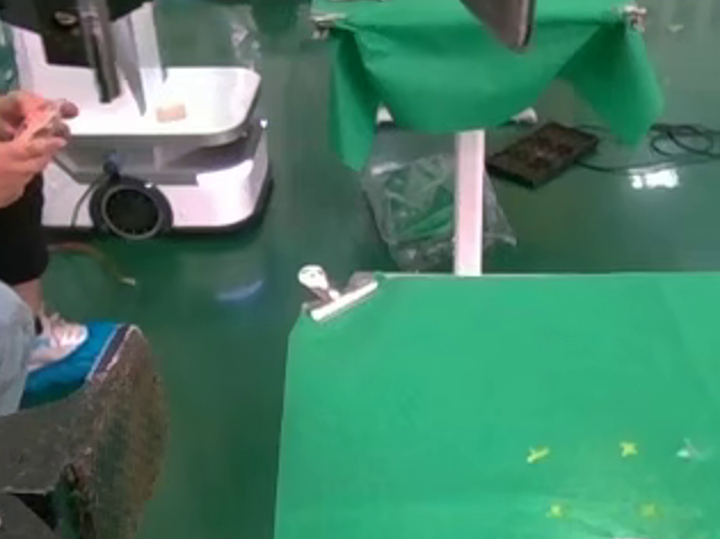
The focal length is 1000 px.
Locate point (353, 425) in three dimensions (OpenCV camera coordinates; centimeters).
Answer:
(-0.4, 11.7, 74.5)

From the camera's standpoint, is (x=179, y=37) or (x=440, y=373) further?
(x=179, y=37)

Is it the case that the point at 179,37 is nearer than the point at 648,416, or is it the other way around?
the point at 648,416

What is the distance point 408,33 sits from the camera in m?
1.725

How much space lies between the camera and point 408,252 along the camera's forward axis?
90.49 inches

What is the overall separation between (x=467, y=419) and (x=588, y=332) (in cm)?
15.2

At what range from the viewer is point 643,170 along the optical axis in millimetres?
2533

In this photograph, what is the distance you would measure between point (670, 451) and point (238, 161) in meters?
1.729

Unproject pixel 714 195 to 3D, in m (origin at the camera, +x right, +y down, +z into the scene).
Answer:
(0.878, -0.183, 2.423)

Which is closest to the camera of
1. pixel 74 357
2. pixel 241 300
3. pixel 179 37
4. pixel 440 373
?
pixel 440 373

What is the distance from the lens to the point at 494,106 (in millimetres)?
1799

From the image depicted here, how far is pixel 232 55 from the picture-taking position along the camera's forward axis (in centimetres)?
340.7

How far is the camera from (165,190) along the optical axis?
233.0 centimetres

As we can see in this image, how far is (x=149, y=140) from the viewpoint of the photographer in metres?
2.249

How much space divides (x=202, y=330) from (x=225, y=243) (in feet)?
1.084

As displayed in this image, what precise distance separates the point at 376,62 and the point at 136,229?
86.2 centimetres

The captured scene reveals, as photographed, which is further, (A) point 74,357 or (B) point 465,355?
(A) point 74,357

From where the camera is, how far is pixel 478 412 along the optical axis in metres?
0.752

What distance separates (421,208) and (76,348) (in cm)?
87.9

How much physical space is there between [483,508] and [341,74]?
1.240 meters

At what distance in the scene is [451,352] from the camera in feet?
2.675

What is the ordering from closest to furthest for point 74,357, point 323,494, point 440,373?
point 323,494 → point 440,373 → point 74,357

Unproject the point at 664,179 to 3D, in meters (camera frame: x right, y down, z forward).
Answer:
(0.775, -0.229, 2.501)
